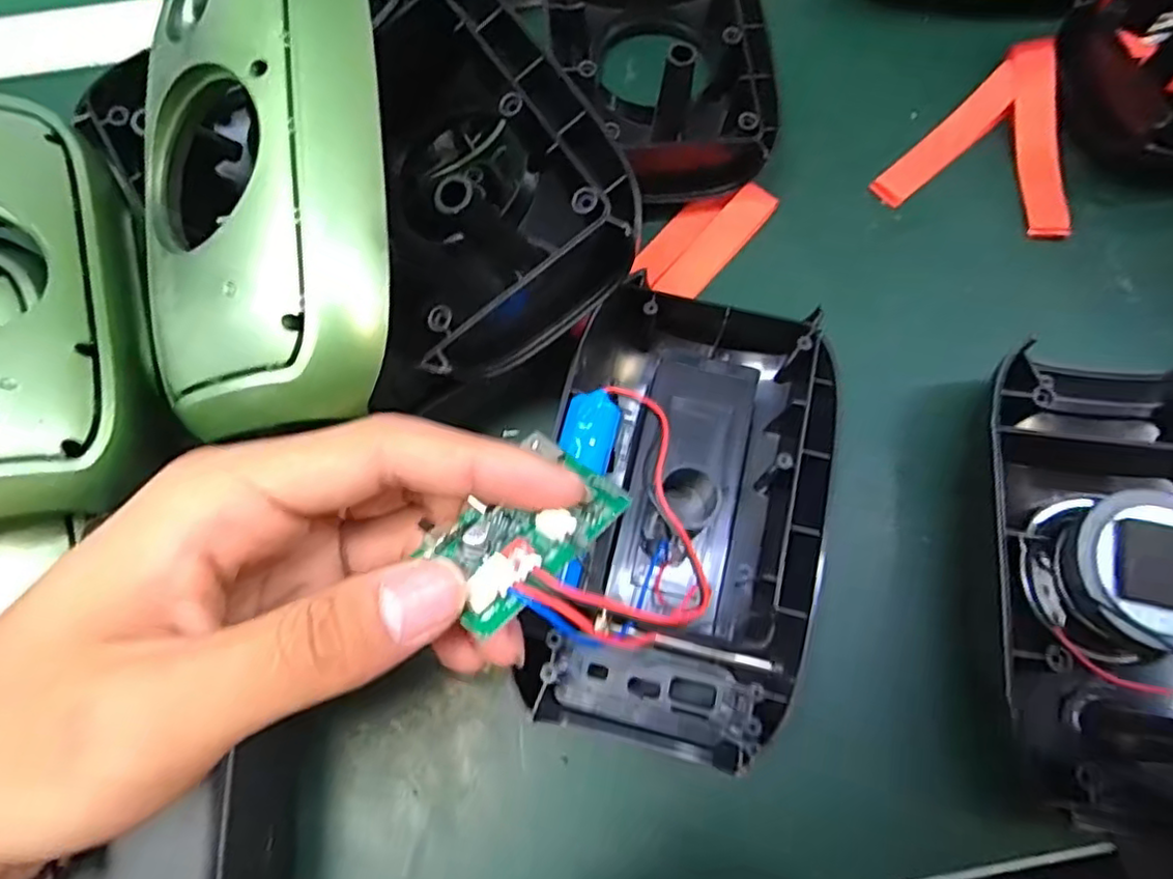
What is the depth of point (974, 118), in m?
0.291
